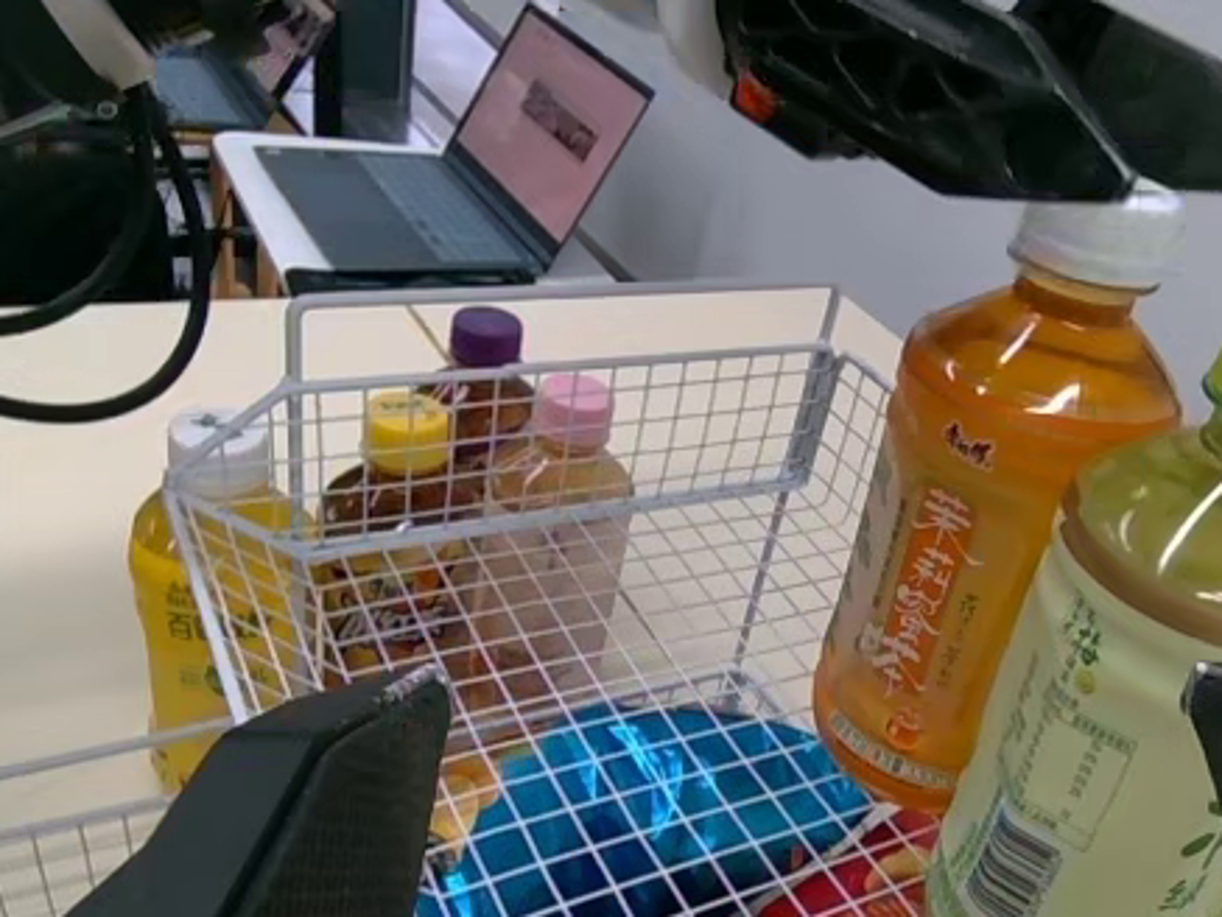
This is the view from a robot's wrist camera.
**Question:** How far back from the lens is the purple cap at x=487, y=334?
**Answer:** 43.9 centimeters

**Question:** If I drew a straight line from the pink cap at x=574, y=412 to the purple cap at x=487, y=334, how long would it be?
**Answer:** 6.4 centimeters

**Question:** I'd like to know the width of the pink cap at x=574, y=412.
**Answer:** 2.9 centimeters

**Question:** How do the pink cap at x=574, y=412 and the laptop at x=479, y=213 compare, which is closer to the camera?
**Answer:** the pink cap

